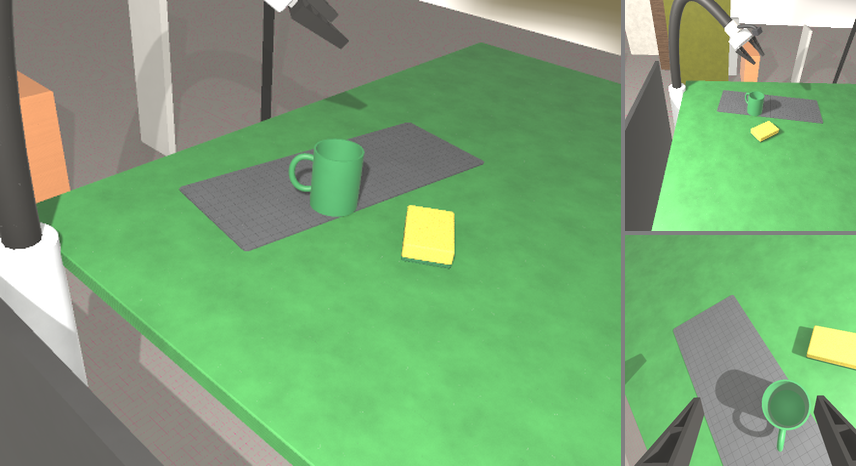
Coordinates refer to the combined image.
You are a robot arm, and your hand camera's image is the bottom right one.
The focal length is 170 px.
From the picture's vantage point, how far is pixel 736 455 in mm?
349

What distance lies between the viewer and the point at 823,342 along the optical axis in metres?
0.355

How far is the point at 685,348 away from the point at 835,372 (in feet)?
1.241

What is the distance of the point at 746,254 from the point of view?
558 millimetres

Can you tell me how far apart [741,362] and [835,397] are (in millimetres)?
220

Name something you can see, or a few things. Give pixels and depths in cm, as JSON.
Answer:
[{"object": "mug", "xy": [785, 407], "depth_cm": 35.1}, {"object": "sponge", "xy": [838, 347], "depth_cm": 34.2}]

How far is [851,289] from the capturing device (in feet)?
1.355

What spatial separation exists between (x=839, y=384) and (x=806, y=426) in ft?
0.371

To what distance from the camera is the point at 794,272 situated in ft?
1.575

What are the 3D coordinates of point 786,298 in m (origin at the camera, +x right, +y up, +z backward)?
(0.126, 0.142, -0.456)

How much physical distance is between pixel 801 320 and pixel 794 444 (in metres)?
0.279

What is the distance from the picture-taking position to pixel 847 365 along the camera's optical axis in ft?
1.103

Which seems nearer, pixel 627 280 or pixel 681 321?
pixel 681 321

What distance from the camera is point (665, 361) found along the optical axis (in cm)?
48.7

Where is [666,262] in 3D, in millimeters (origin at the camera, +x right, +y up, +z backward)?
(-269, 323, -652)

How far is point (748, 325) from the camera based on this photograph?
1.489ft
